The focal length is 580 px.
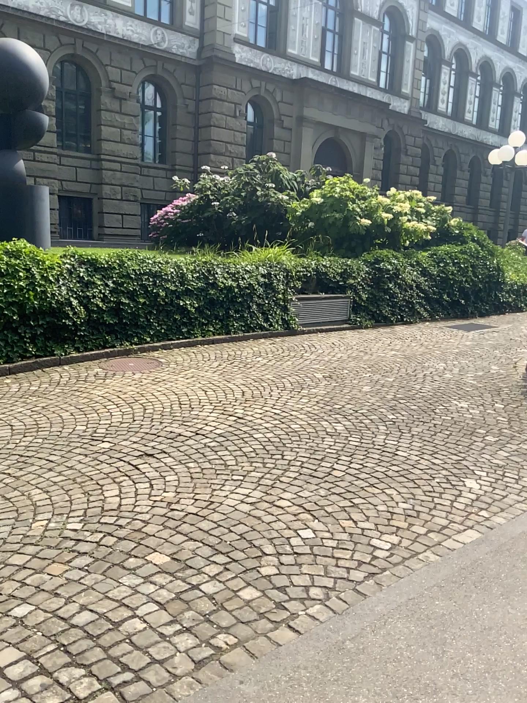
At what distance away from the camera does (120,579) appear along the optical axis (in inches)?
101

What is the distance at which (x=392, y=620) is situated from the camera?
2365mm

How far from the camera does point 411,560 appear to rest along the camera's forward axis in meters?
2.89

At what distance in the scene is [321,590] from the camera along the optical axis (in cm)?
257

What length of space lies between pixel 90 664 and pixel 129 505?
4.63 ft

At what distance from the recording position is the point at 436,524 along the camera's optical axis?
3328 mm

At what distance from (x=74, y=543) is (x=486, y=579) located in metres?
1.99

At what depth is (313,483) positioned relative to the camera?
3.81 meters

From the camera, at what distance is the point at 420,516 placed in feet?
11.2

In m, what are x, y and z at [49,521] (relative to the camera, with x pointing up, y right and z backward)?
(-0.97, -1.16, -3.17)

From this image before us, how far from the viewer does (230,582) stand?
102 inches

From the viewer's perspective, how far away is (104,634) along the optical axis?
2178 mm

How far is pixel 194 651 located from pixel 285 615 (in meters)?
0.43

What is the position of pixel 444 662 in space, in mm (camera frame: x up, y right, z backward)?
(-1157, 663, -2125)

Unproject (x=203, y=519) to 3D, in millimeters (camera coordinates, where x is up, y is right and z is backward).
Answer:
(-961, -325, -3201)
